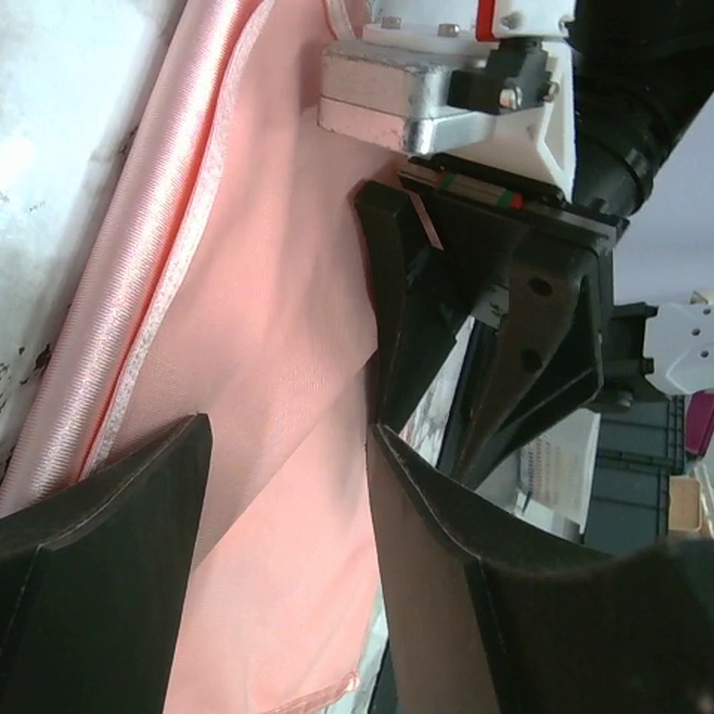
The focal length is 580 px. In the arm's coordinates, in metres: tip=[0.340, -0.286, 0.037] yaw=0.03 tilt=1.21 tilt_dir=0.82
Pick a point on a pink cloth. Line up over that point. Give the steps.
Pink cloth: pixel (223, 305)
Going straight down, the gripper lands at: (210, 428)
Error right in the image ≈ 0.003 m
Error up in the image ≈ 0.033 m
Image right, in the arm's axes = (cos(yaw), sin(yaw)) = (cos(0.03), sin(0.03)) = (1.000, 0.030)
Image up, in the arm's axes = (-sin(yaw), cos(yaw)) = (-0.030, 1.000)
Move = error right × image right + error up × image up = 0.003 × (1.000, 0.030) + 0.033 × (-0.030, 1.000) = (0.002, 0.033) m
Target = tip + move = (0.340, -0.286) + (0.002, 0.033) = (0.342, -0.253) m
Length of the move = √(0.002² + 0.033²) = 0.033 m
Lined up before moving (within 0.02 m)? 0.033 ≥ 0.02, so no
